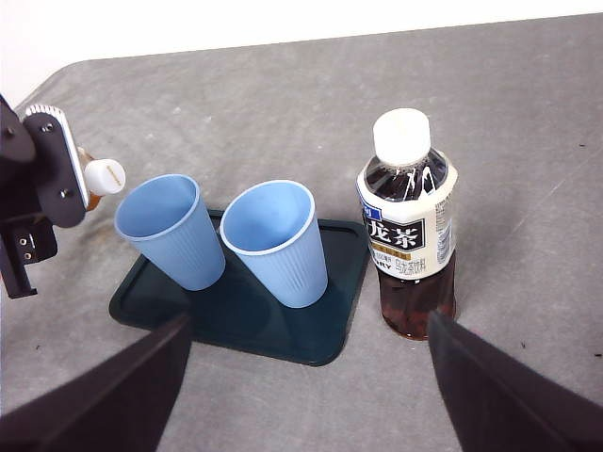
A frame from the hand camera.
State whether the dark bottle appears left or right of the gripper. right
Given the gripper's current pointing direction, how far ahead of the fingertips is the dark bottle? approximately 131 mm
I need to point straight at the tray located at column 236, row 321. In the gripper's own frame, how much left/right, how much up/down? 71 mm left and 166 mm down
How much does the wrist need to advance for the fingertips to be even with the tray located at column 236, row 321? approximately 247 mm
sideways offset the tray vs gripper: 71 mm left
